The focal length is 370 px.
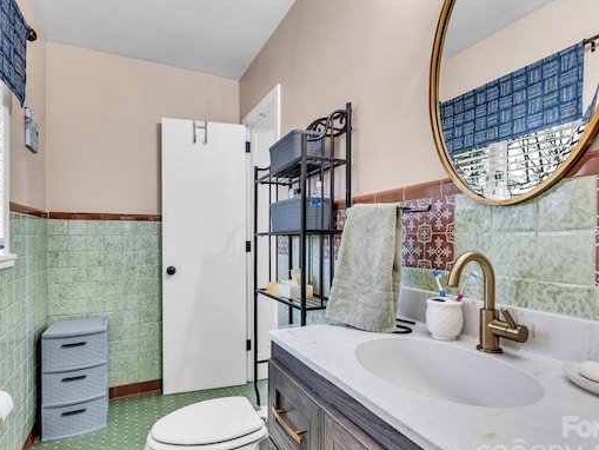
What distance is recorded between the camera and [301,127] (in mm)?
2068

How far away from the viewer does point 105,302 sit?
2.64 meters

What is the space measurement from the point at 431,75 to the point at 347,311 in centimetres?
79

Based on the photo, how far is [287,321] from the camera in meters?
2.29

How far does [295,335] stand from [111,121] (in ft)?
7.74

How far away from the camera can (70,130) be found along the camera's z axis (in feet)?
8.54

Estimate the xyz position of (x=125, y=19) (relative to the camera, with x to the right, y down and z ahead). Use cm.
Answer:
(-105, -124, 231)

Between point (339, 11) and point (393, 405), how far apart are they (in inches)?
66.6

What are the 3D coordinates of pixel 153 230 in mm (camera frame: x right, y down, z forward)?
(-1077, 41, 2787)

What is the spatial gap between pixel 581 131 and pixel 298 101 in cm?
155

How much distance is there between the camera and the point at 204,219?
9.05 feet

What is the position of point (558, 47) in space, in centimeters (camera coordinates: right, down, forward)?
(58, -40, 83)

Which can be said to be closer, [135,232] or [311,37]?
[311,37]

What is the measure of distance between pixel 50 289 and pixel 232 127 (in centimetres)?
167

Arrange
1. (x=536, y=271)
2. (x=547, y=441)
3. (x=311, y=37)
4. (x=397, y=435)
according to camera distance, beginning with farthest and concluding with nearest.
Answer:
(x=311, y=37)
(x=536, y=271)
(x=397, y=435)
(x=547, y=441)

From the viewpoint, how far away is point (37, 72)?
2.29 m

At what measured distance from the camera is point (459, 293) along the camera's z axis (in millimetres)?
1066

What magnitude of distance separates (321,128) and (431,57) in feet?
2.39

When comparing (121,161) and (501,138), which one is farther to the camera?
(121,161)

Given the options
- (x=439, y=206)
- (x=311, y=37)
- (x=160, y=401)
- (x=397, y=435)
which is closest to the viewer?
(x=397, y=435)

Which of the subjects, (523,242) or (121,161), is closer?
(523,242)

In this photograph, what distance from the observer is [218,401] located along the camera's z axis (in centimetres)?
164

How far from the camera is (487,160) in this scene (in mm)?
1000
